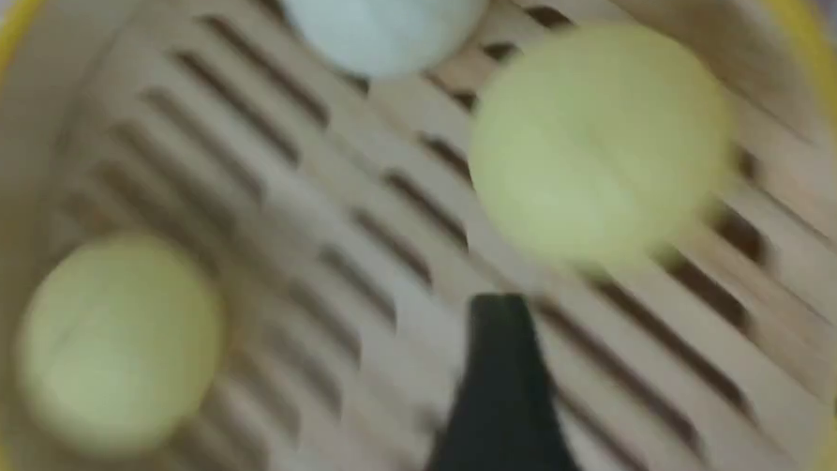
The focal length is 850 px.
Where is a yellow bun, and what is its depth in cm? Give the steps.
Pixel: (597, 143)
Opposite edges: (602, 22), (602, 275)
Apparent span = 275 − 22 = 253 px
Actual span ≈ 5.7 cm
Distance from the camera = focal length × actual span / apparent span = 850 × 5.7 / 253 = 19.2 cm
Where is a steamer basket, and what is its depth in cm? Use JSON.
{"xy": [6, 83], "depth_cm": 23.9}
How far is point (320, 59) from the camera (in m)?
0.238
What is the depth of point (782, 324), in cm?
19.8
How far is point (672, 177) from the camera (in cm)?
17.9
